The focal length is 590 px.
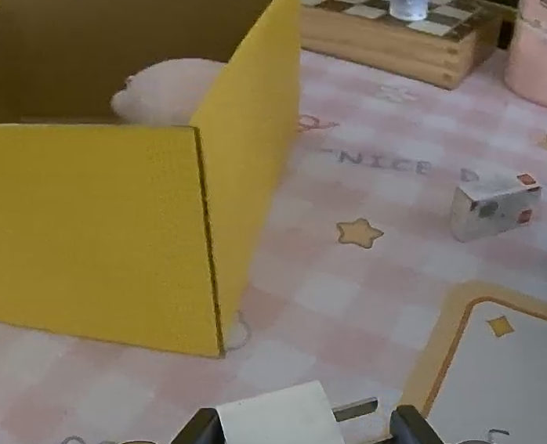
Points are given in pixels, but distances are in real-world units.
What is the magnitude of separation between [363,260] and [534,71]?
0.268 meters

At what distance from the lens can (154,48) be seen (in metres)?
0.385

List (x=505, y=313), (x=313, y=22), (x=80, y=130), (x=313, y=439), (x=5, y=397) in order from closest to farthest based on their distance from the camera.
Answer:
(x=313, y=439) → (x=80, y=130) → (x=5, y=397) → (x=505, y=313) → (x=313, y=22)

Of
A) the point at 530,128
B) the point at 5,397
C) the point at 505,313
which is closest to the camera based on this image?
the point at 5,397

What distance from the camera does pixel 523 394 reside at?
236mm

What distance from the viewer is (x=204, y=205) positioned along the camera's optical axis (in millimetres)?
203

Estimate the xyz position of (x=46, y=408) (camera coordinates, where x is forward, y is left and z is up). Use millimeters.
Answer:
(234, 101, -79)

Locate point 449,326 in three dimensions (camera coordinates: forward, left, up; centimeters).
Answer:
(26.8, -8.4, -5.0)

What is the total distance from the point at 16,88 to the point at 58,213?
26.5 centimetres

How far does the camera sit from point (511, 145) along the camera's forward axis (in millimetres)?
405

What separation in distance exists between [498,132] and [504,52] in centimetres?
17.9

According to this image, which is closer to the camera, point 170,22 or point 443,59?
point 170,22

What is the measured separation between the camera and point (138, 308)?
243 mm

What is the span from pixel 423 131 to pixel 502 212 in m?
0.120

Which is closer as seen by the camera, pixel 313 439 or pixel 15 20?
pixel 313 439

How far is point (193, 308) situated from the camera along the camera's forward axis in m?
0.238

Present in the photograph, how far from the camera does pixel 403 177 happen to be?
0.367m

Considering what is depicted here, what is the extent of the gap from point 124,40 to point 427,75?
0.248 metres

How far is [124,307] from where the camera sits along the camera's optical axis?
245 mm

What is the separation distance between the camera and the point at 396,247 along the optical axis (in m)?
0.315

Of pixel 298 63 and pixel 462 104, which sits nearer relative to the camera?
pixel 298 63

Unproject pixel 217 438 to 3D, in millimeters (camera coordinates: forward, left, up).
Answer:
(126, 13, -49)

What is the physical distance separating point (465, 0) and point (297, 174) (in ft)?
1.040
